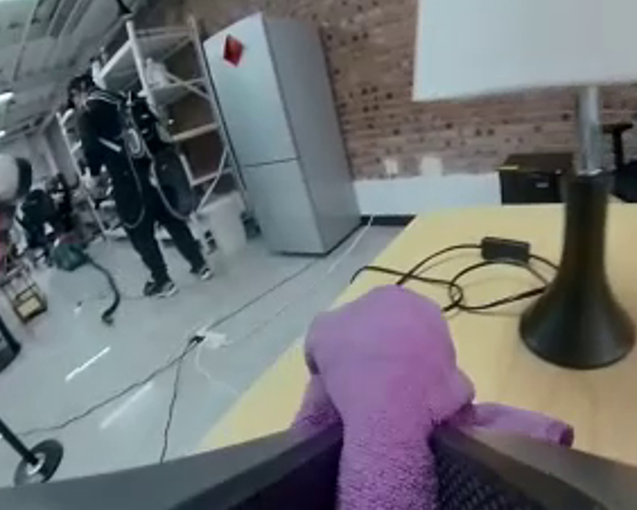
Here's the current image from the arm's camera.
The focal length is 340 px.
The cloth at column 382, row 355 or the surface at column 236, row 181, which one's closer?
The cloth at column 382, row 355
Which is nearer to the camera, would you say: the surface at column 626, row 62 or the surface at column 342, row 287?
The surface at column 626, row 62
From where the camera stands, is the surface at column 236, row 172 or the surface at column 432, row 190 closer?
The surface at column 432, row 190
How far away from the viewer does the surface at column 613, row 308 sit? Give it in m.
Approximately 0.19 m
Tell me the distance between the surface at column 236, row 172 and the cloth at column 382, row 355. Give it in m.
Approximately 3.32 m
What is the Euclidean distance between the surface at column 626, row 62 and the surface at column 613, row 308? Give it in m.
Approximately 0.20 m
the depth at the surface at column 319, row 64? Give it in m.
Approximately 2.09 m
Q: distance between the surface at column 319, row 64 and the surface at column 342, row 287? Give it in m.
Approximately 1.46 m
